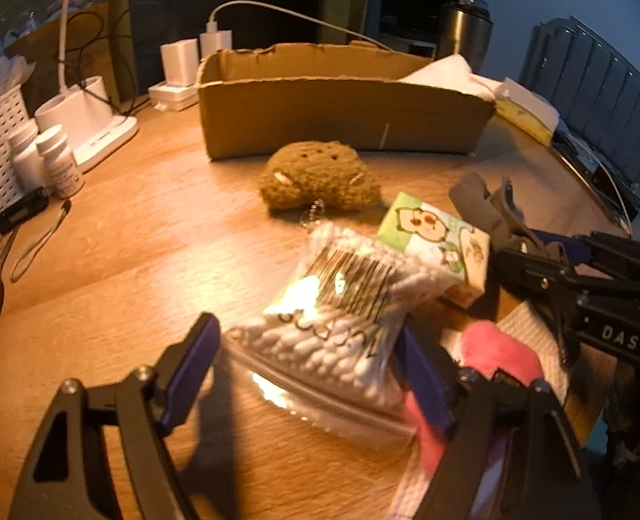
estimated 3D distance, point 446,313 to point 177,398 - 5.3 in.
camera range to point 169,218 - 6.5 in.
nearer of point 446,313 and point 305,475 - Point 305,475.
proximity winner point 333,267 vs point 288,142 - Point 333,267.
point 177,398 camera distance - 2.6 in.
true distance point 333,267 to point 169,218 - 4.8 in.
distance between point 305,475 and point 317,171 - 6.2 in.
